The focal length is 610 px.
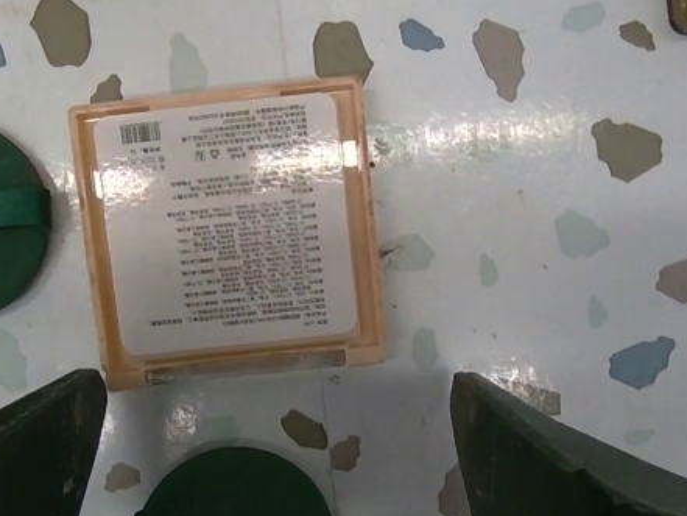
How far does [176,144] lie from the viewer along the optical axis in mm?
145

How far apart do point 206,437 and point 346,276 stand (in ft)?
0.191

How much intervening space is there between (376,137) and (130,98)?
0.064m

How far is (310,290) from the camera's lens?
0.148 meters

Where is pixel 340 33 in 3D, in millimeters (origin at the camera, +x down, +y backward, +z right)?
(-57, -157, -1)

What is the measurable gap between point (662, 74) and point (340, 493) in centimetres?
13.9

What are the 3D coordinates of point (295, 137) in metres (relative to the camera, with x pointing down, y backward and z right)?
(-0.029, -0.147, -0.012)

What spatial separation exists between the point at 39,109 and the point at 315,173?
7.4 cm

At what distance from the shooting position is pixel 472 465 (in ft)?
0.430

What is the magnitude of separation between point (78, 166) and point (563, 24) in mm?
127

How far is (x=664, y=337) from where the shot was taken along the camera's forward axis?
6.52 inches

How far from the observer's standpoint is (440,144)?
0.525ft

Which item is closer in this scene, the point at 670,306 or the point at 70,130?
the point at 70,130

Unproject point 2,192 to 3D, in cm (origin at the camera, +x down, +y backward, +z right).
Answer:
(-1.6, -14.4, -8.3)

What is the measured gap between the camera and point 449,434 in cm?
16.3

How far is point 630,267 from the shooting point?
16.4 centimetres

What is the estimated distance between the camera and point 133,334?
0.478 feet

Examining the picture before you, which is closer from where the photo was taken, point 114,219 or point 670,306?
point 114,219

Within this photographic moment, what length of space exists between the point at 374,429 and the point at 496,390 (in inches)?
1.68

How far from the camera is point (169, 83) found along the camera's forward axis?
15.5 cm
